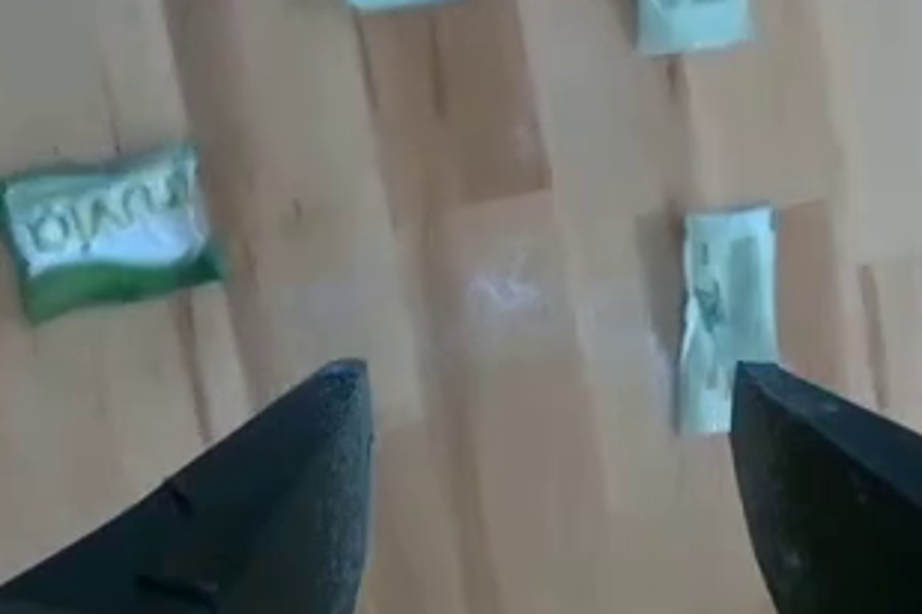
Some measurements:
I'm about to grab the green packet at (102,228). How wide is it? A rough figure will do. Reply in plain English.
I'd estimate 44 millimeters.
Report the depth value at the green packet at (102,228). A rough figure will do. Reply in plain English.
Approximately 225 millimeters.
